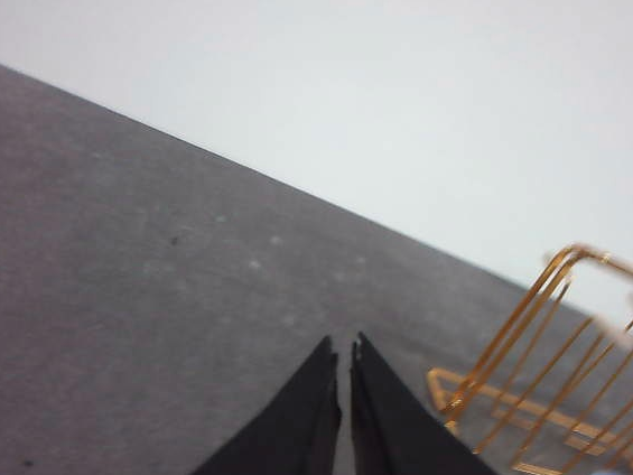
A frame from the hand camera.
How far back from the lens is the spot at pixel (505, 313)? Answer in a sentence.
It's about 26.8in away.

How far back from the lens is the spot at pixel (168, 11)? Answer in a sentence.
It's about 25.7in away.

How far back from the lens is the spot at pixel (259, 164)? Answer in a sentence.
It's about 29.0in away.

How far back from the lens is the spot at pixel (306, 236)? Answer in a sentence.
It's about 24.3in away.

